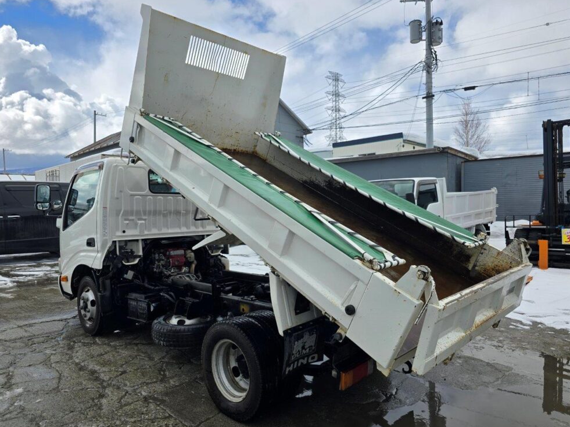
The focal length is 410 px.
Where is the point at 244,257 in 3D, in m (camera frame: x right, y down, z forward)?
(-1.11, 1.23, 11.38)

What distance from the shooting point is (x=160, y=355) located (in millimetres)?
4758

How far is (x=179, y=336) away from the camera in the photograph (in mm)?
3961

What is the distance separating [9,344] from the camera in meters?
5.20

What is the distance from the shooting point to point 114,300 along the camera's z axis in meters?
5.19

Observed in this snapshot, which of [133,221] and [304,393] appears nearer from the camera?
[304,393]

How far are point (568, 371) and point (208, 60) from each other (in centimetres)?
510

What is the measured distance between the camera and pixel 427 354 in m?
2.38

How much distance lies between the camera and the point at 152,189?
534cm

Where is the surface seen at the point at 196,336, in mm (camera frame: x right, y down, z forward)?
(-869, 1201, 4002)

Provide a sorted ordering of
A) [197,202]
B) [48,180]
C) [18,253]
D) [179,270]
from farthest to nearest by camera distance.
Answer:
[48,180]
[18,253]
[179,270]
[197,202]

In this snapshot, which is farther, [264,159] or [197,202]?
[264,159]

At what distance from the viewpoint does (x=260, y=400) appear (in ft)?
10.2

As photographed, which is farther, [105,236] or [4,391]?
[105,236]

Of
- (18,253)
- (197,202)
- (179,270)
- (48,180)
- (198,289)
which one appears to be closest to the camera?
(197,202)

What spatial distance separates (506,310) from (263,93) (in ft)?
11.7

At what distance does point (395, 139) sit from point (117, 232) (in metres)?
29.5

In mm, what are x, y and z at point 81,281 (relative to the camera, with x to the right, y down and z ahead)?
(-2731, 917, 5519)

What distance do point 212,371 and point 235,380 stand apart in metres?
0.21

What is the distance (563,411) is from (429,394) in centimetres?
108

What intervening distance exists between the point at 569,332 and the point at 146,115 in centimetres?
589

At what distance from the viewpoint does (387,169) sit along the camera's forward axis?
66.0 feet

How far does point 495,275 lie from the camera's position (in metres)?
3.74
